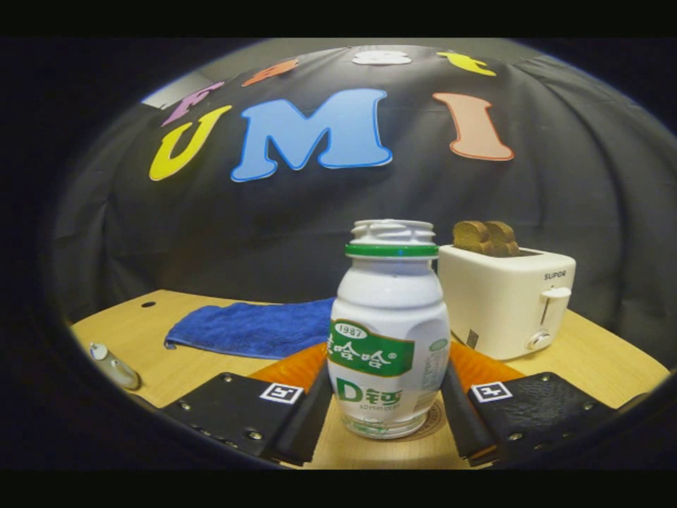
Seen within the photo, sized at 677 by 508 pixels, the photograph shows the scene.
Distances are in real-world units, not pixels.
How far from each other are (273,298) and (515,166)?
672 millimetres

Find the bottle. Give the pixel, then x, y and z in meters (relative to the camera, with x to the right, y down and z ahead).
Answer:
[389, 327], at (0.019, 0.031, 0.074)

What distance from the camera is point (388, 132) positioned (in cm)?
35.1

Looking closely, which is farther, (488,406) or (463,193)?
(463,193)

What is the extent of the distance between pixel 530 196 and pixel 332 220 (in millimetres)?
465

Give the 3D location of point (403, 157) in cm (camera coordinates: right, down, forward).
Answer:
(11.6, -21.6, 35.9)

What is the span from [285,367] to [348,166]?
387 mm

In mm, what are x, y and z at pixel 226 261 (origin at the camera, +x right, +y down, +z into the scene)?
(-286, 14, 478)

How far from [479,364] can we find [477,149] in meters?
0.461

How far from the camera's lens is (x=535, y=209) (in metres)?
0.320

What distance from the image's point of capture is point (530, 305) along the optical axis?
152 millimetres

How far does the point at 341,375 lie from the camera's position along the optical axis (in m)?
0.086

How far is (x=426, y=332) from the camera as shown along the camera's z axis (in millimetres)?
75

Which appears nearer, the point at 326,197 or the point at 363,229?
the point at 363,229

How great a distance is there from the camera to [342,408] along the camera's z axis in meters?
0.094

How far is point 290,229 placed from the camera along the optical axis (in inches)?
16.77

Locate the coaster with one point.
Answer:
[434,418]

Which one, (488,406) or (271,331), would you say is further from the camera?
(271,331)

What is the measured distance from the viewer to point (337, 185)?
1.284 ft
